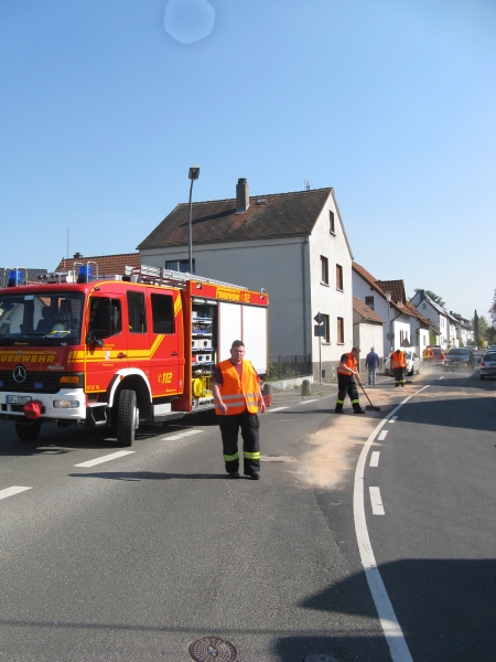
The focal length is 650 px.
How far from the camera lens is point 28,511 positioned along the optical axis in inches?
252

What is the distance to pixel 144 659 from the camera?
3469 mm

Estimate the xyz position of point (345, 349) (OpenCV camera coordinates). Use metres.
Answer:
(5.65, 1.05, 37.53)

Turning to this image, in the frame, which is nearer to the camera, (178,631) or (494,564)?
(178,631)

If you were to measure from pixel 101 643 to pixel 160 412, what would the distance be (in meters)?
7.96

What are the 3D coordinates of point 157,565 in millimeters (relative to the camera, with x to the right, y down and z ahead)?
(-691, 1779, 4918)

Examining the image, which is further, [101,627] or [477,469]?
[477,469]

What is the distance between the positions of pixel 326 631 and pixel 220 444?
7.29 meters

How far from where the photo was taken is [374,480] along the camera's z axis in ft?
27.0

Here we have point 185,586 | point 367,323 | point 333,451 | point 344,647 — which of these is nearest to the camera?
point 344,647

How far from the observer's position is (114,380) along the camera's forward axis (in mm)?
10180

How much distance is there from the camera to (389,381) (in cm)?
3344

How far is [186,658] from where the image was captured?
3.48 meters

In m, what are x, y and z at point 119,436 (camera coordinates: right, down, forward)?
(-2.08, 1.70, 10.47)

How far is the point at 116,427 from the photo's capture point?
34.6ft

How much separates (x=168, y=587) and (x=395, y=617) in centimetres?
153

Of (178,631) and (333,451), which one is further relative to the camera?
(333,451)

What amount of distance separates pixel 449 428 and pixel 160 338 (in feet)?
22.0

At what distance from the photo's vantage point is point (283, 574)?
15.7ft

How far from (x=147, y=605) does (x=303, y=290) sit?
2759cm

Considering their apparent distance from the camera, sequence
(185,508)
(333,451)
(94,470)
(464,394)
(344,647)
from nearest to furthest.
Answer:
1. (344,647)
2. (185,508)
3. (94,470)
4. (333,451)
5. (464,394)

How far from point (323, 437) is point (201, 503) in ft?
18.4

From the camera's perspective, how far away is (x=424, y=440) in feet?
39.5
